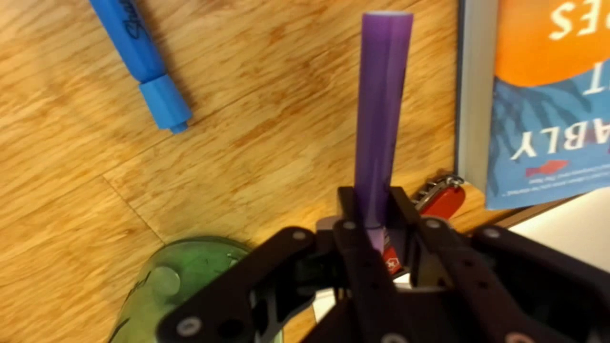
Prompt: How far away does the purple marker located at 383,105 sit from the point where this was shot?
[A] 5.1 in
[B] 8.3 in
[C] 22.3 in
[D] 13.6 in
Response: A

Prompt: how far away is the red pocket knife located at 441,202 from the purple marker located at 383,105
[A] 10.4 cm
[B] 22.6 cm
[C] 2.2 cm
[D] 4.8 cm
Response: A

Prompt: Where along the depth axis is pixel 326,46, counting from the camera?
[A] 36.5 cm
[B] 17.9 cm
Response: B

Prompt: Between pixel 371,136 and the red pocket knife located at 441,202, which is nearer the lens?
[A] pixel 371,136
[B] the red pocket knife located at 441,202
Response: A

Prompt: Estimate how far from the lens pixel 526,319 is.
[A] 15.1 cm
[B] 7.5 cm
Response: B

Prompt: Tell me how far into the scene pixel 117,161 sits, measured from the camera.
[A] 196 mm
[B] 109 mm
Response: A

